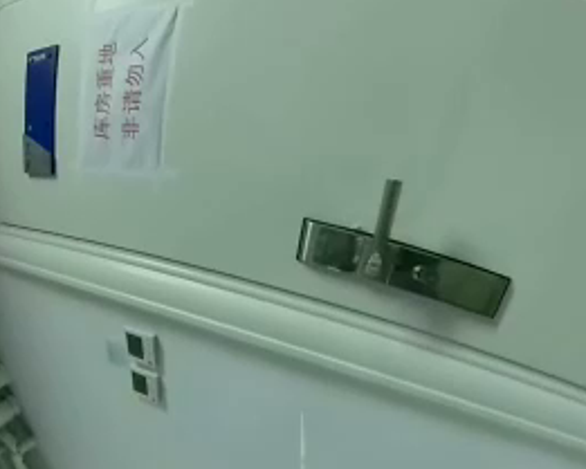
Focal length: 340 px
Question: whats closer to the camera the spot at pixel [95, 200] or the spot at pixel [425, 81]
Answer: The spot at pixel [425, 81].

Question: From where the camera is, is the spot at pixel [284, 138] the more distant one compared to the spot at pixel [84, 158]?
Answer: No.

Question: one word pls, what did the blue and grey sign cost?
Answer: Unknown

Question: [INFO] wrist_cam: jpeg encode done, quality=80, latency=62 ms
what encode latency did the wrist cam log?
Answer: 62 ms

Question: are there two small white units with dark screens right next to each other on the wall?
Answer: Yes, two of them are mounted side by side on the wall.

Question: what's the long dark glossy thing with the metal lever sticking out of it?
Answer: It's a door lock with a lever handle.

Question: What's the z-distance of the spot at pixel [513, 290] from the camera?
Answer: 17.9 in.

